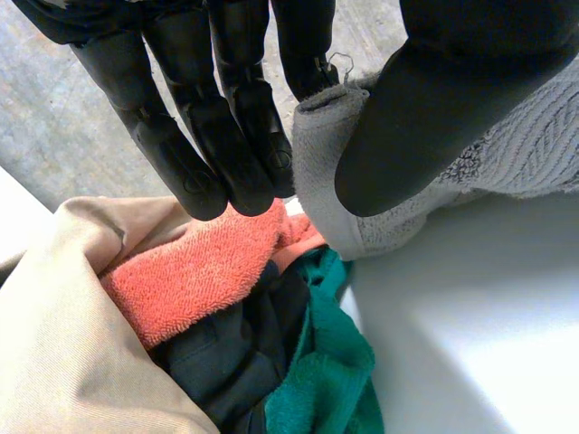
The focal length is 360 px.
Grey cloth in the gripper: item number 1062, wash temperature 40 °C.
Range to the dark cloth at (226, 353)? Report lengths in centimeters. The dark cloth at (226, 353) is at a depth of 20.9 centimeters.
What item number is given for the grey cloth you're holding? The grey cloth's item number is 1062.
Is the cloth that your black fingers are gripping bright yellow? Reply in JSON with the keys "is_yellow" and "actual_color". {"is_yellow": false, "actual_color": "grey"}
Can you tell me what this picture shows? My black robotic hand is holding a grey cloth over a white surface, next to a pile of beige, orange, black and green fabrics.
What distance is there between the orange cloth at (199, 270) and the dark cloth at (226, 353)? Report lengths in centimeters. A straight line from the orange cloth at (199, 270) to the dark cloth at (226, 353) would be 5.2 centimeters long.
